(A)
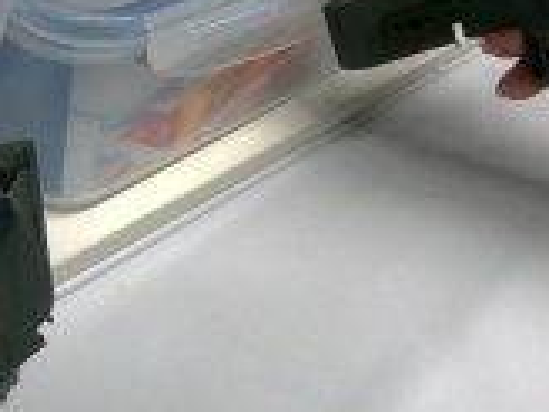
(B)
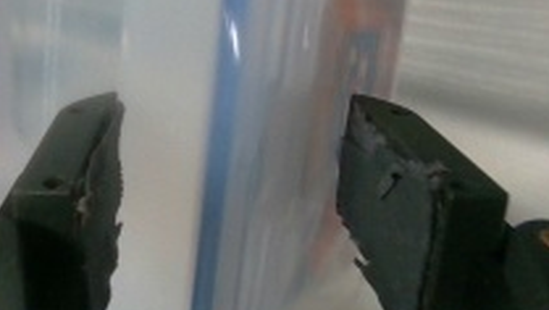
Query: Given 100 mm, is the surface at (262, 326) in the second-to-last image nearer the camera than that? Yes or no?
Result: No.
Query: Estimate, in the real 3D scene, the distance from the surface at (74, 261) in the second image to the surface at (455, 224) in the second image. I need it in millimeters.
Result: Approximately 48 mm.
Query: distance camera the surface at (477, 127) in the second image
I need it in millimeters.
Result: Approximately 185 mm.
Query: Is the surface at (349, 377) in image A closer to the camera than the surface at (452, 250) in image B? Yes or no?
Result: No.
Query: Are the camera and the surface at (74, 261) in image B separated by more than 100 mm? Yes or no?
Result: No.
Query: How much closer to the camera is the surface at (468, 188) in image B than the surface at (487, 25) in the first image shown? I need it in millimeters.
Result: 135 mm.
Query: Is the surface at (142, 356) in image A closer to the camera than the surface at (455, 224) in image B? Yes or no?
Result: No.
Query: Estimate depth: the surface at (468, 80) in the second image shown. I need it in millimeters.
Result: Approximately 196 mm.
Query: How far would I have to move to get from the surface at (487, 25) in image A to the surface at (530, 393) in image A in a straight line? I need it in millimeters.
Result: Approximately 113 mm.
